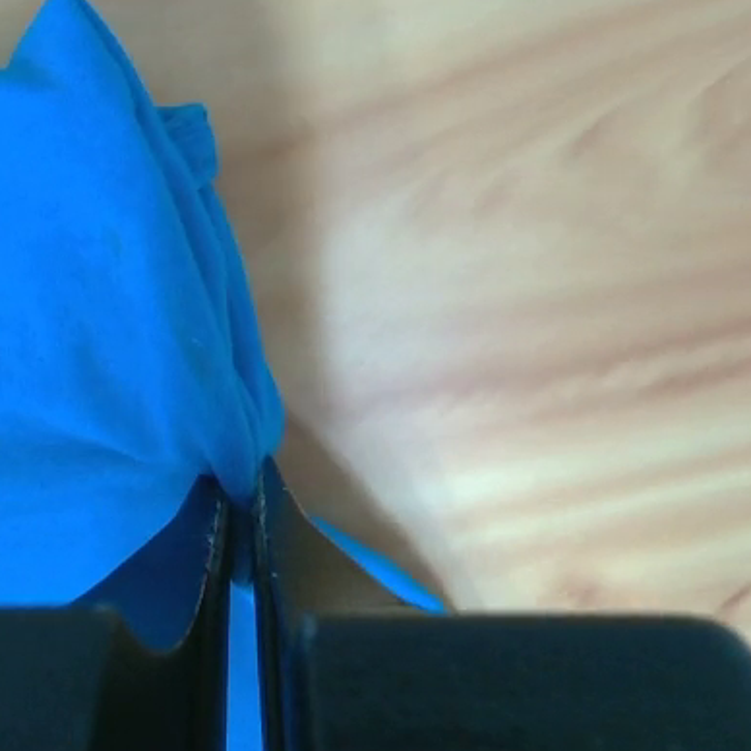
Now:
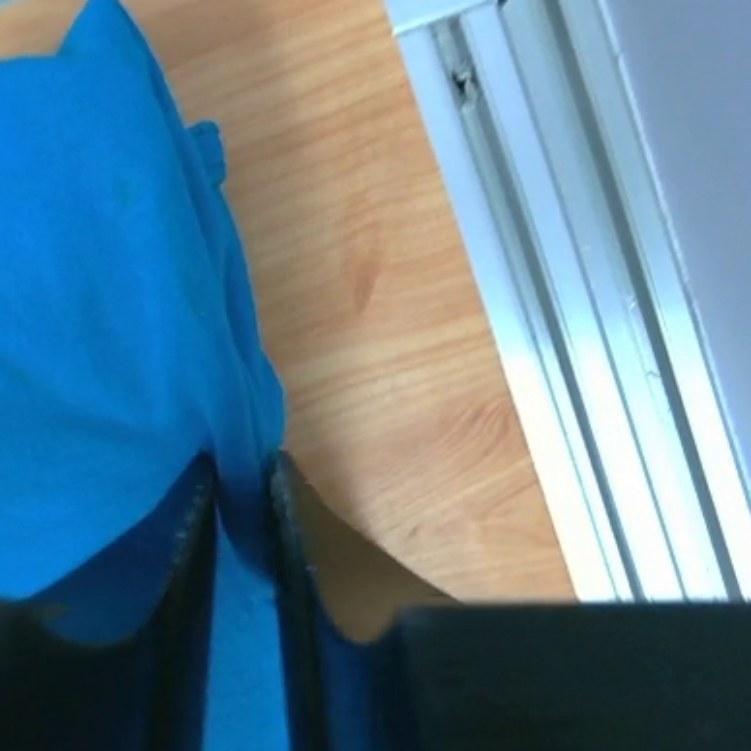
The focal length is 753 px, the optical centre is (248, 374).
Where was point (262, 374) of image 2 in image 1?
moved
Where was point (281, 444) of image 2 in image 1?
moved
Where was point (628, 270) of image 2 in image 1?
out of view
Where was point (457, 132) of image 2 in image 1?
out of view
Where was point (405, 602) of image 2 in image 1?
on the gripper
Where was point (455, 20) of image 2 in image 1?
out of view
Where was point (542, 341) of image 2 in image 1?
out of view
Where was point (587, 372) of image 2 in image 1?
out of view
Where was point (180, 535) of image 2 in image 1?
on the gripper
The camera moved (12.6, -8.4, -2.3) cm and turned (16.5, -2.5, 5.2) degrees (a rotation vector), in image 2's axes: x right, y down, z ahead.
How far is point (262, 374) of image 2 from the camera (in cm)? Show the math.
In image 1: it moved, so can't triangulate
Depth ≈ 16.1 cm
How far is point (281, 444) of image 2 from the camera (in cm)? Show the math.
In image 1: it moved, so can't triangulate
Depth ≈ 16.8 cm
